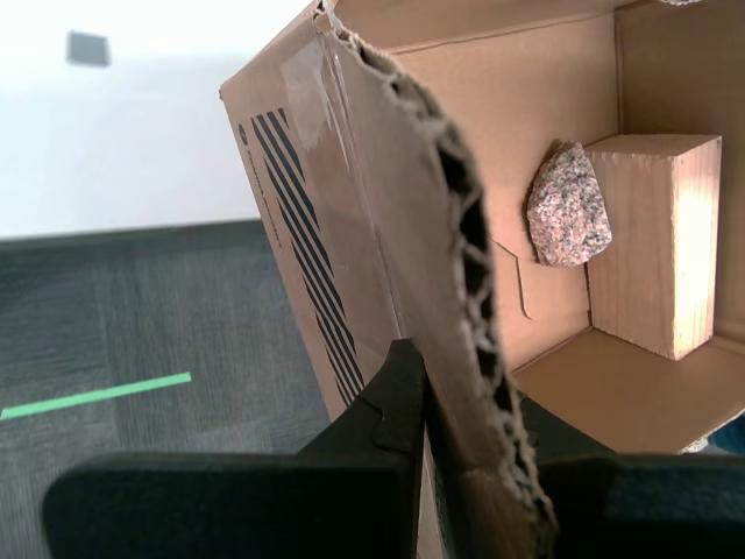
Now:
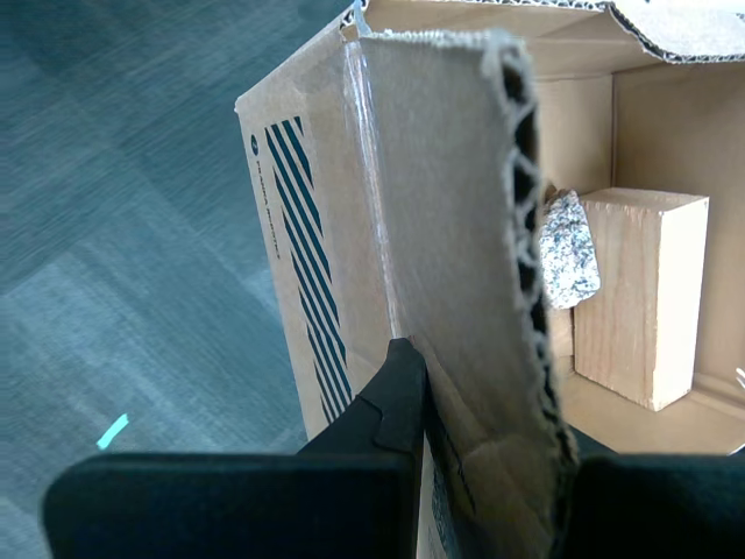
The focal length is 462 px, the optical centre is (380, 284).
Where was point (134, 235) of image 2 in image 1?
out of view
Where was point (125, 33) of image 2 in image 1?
out of view
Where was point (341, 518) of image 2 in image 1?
on the gripper
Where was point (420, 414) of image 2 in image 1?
on the gripper
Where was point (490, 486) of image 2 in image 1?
on the gripper
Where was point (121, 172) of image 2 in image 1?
out of view
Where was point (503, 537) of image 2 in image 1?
on the gripper
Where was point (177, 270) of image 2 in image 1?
out of view
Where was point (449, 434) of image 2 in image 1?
on the gripper
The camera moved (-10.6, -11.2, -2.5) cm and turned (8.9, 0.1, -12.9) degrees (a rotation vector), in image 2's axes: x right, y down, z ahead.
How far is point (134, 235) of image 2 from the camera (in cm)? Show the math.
In image 1: out of view, so can't triangulate
Depth ≈ 37.7 cm
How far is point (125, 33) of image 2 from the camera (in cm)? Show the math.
In image 1: out of view, so can't triangulate
Depth ≈ 37.1 cm
